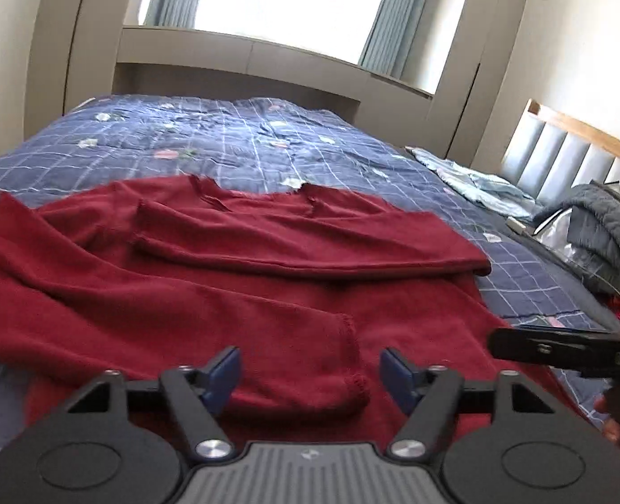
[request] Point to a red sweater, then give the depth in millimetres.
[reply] 227,276, 250 mm
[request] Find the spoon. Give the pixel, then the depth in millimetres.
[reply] Not in frame.
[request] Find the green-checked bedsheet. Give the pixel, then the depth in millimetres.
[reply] Green-checked bedsheet not visible.
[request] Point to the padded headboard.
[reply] 576,160
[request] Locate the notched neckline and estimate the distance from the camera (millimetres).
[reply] 253,195, 412 mm
